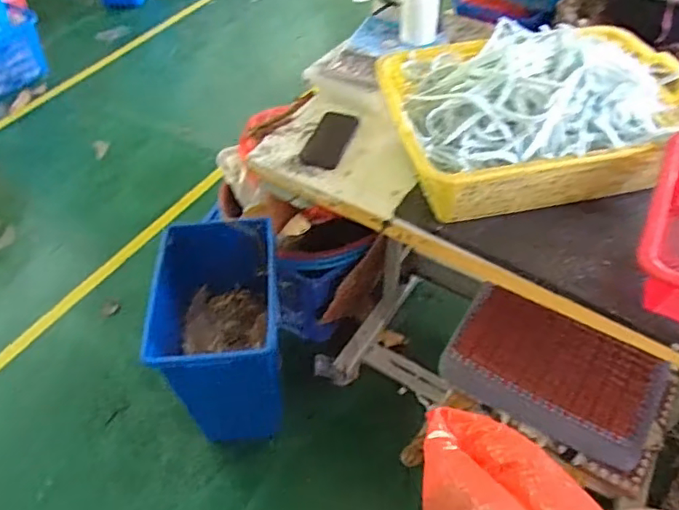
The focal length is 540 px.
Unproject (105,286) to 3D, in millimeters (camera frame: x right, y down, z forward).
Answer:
(-704, 95, 1641)

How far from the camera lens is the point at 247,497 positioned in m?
1.31

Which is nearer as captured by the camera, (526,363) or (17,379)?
(526,363)

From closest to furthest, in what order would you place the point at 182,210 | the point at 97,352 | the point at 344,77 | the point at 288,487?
the point at 344,77 < the point at 288,487 < the point at 97,352 < the point at 182,210

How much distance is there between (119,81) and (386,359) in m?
1.63

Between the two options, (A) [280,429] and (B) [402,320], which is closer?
(A) [280,429]

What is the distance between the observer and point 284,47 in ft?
8.26

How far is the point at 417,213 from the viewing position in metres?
0.90

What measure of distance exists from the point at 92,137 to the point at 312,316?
1.26 metres

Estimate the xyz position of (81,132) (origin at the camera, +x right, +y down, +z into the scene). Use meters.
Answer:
(-1.005, -0.474, 2.126)

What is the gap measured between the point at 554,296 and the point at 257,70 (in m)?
1.98

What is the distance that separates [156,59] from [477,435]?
2.28 metres

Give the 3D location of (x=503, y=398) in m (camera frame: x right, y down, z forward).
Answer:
(0.286, 0.250, 0.947)

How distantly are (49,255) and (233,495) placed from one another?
102.5 cm

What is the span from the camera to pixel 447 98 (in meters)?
0.84

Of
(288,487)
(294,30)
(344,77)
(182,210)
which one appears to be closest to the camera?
(344,77)

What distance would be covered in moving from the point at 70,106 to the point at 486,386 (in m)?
1.98

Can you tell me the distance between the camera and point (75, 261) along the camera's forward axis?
181.5 cm

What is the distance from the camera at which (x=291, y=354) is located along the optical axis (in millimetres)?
1431

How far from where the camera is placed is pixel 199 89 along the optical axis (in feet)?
7.44

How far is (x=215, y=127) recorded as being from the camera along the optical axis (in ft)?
7.58

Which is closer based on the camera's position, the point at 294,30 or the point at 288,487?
the point at 288,487

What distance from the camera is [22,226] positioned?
177.4 cm
